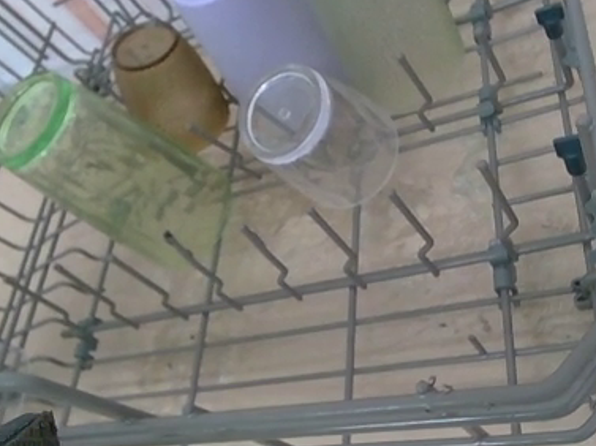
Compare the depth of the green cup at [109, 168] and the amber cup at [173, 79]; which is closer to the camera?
The green cup.
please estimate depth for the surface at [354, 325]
13.8 inches.
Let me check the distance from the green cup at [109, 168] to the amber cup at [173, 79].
3.8 inches.
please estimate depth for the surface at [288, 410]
8.1 inches.
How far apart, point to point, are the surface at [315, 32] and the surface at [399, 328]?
7.6 inches.
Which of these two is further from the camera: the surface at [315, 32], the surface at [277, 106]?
The surface at [315, 32].
